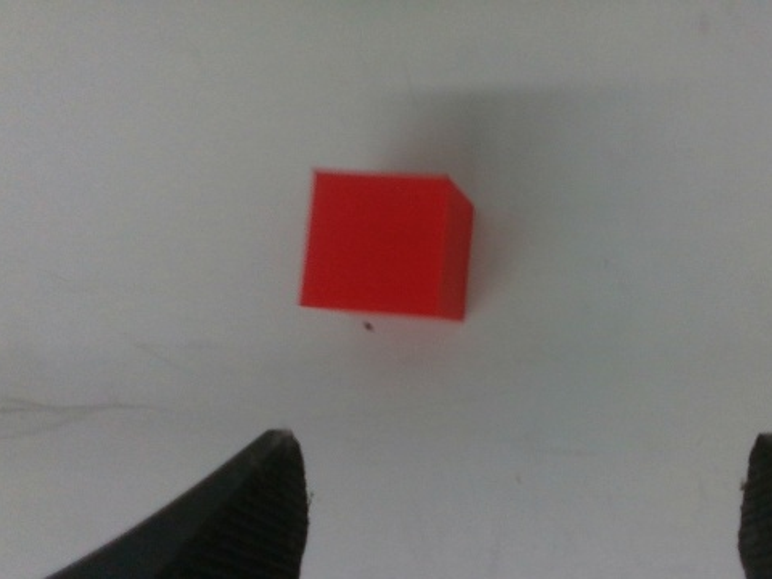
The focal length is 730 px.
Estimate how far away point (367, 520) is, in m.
0.298
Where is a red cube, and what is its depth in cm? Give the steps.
Pixel: (390, 219)
Edges: (382, 311), (393, 175)
Size in pixels = √((393 − 382)² + (311 − 175)²) = 136 px
Real size ≈ 4.8 cm
Distance from the camera = focal length × real size / size in pixels = 730 × 4.8 / 136 = 25.8 cm
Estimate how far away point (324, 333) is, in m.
0.305
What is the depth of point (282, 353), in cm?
30.7
